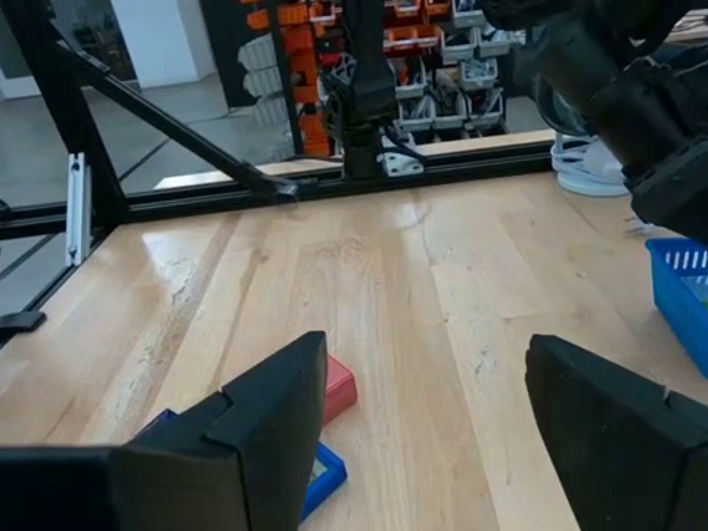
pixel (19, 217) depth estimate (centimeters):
73
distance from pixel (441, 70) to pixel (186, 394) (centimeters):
214
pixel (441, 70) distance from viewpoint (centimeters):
219
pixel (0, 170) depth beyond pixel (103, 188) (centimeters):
276
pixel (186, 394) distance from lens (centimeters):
38
